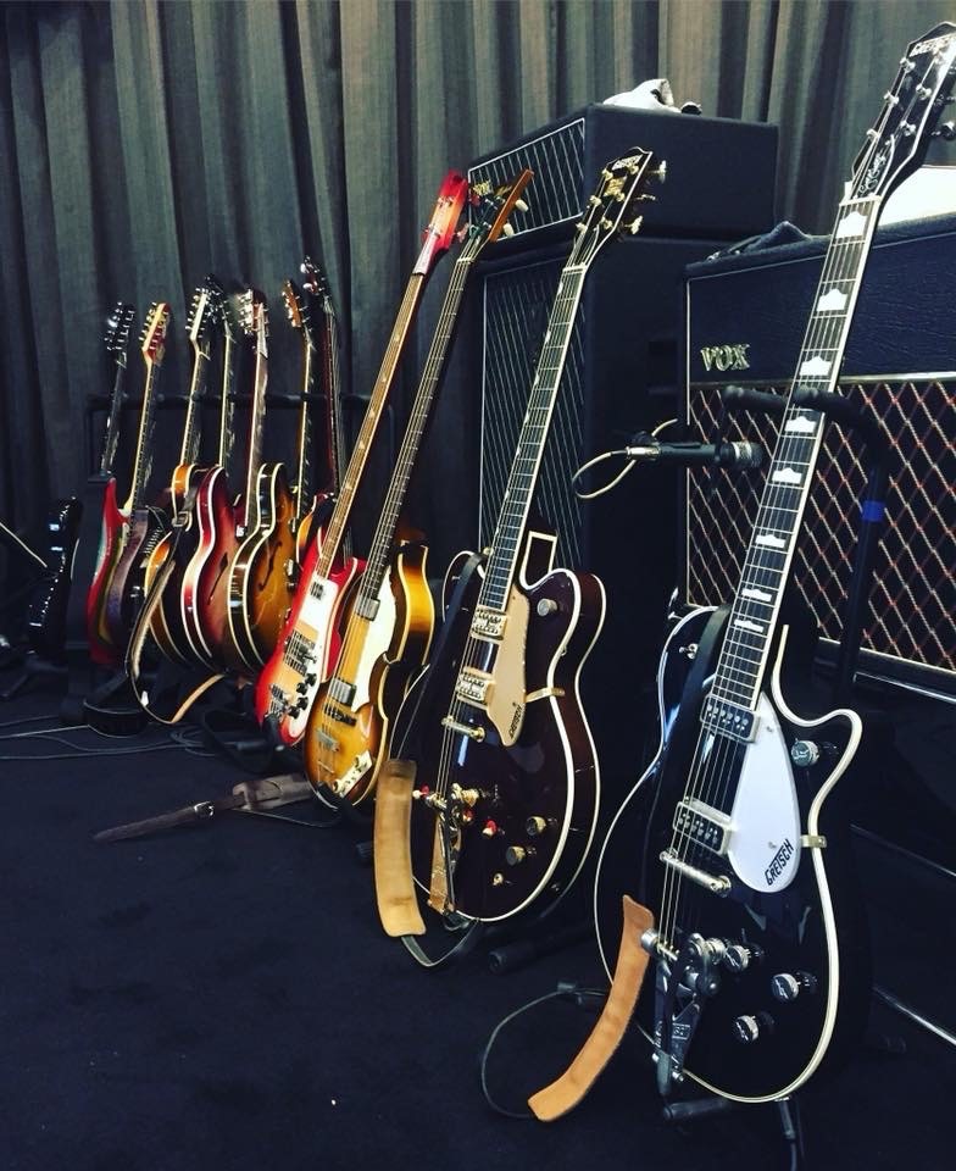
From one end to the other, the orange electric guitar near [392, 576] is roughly 3.4 ft.
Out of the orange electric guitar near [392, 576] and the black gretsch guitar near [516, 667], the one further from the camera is the orange electric guitar.
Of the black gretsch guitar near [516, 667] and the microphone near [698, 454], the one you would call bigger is the black gretsch guitar.
